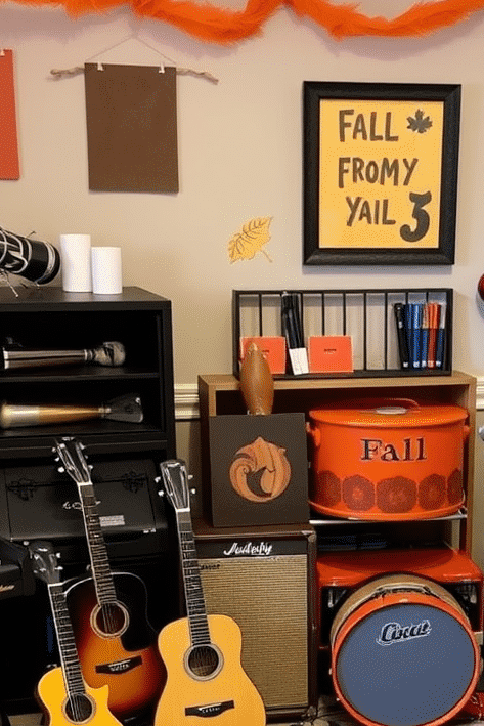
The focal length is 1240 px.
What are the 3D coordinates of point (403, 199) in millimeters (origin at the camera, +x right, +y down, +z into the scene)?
(495, -496, 3861)

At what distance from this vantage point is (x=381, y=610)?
3.37 metres

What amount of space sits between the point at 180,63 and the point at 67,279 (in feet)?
2.35

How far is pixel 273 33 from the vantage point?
149 inches

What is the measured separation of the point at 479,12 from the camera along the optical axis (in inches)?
151

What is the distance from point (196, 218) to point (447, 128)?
2.65ft

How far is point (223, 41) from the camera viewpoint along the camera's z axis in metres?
3.74

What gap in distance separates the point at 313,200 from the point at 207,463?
0.87 meters

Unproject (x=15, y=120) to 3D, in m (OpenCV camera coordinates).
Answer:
(-0.63, -0.67, 3.69)

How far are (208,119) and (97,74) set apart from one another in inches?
13.1

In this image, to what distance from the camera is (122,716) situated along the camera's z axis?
135 inches

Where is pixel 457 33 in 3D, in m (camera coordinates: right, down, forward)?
(0.65, -0.98, 3.85)

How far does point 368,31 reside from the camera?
3.77m

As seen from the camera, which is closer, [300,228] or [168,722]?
[168,722]

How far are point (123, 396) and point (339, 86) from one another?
1.12 m

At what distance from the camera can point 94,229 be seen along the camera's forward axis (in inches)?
148

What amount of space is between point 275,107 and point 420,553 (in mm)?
1396

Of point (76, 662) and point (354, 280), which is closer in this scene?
point (76, 662)

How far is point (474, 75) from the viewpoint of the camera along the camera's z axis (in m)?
3.87

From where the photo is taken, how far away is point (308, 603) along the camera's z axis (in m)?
3.50

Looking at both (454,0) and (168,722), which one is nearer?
(168,722)
